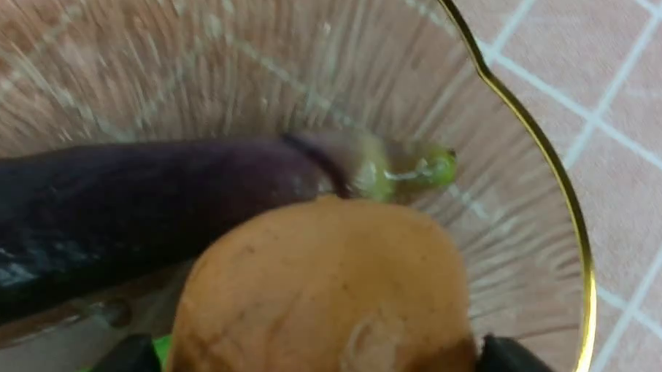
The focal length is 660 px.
Q1. Guess how far the point at x=640, y=68 is from the lens. Report lengths in inches. Round it.
A1. Roughly 10 inches from the viewpoint.

Q2. Guess how far the dark purple eggplant at x=55, y=222 is from the lens. Report lengths in inches. Round it.
A2. Roughly 6 inches from the viewpoint.

Q3. Guess how far the orange-brown potato at x=325, y=331 is from the lens. Report lengths in inches. Round it.
A3. Roughly 4 inches from the viewpoint.

Q4. Guess how far the point at x=544, y=219 is from the lens. Report lengths in inches. Round it.
A4. Roughly 7 inches from the viewpoint.

Q5. Guess how far the point at x=501, y=279 is from the lens. Report lengths in inches. Round it.
A5. Roughly 8 inches from the viewpoint.

